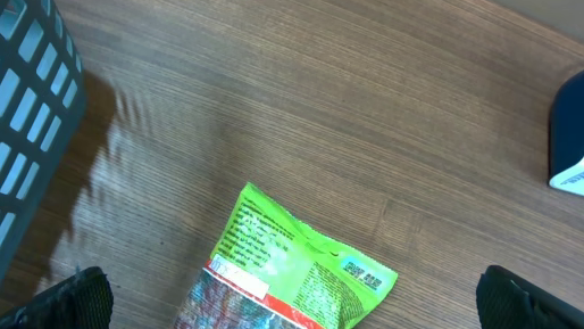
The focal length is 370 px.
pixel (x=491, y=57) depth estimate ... 41.0 cm
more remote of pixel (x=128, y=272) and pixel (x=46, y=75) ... pixel (x=128, y=272)
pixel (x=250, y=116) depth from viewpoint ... 34.9 cm
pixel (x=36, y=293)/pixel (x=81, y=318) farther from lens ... pixel (x=36, y=293)
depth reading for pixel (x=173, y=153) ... 32.9 cm
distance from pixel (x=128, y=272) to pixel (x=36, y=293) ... 6.7 cm
